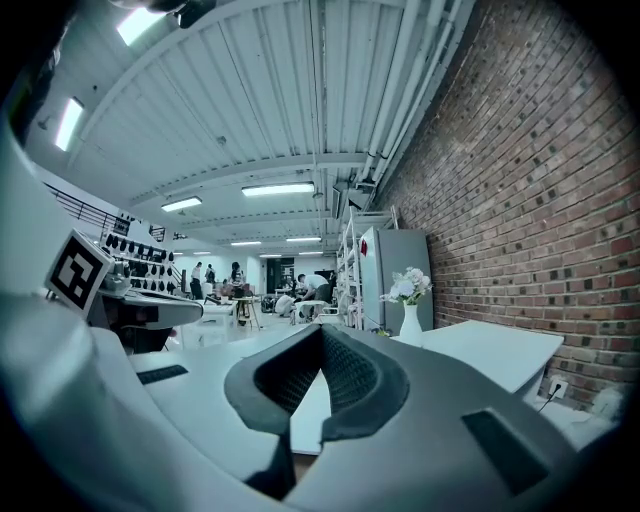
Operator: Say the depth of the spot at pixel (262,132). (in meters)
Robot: Somewhere near 1.62 m.
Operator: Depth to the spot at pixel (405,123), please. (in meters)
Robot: Depth: 1.11 m.
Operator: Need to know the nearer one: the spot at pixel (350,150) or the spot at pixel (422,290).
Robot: That would be the spot at pixel (422,290).
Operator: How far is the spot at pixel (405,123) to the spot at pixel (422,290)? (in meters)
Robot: Around 1.58 m, point to point.
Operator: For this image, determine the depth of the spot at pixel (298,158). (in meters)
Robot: About 2.06 m.
